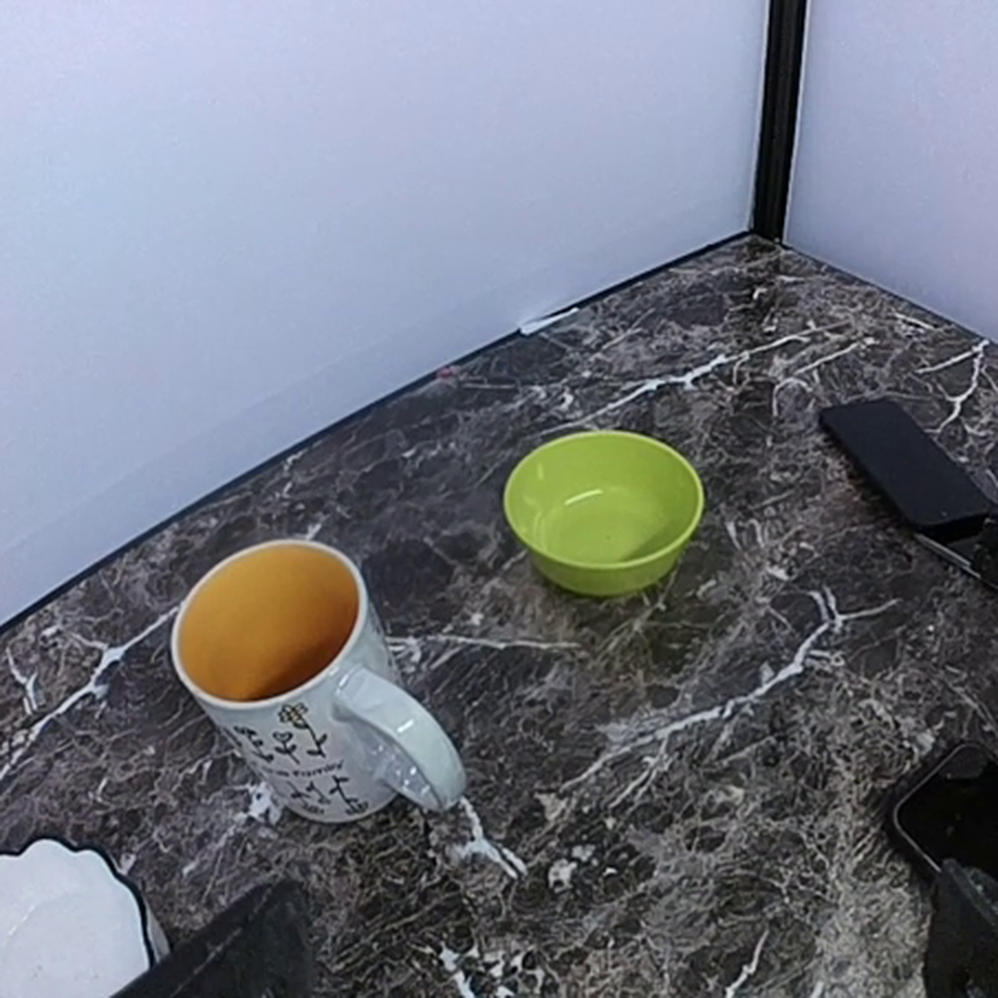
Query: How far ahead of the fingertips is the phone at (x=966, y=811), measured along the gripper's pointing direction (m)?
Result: 0.182 m
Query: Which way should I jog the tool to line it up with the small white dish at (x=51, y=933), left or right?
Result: Left
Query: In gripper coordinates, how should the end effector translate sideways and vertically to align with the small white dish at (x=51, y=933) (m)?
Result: 0.284 m to the left / 0.211 m down
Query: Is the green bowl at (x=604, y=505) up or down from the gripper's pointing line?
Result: Down
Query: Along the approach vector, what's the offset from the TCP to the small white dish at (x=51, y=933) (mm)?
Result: 104 mm
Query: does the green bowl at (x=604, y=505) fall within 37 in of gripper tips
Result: Yes
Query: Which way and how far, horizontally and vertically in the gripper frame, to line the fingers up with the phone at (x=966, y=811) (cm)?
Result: 17.6 cm to the right / 17.3 cm down
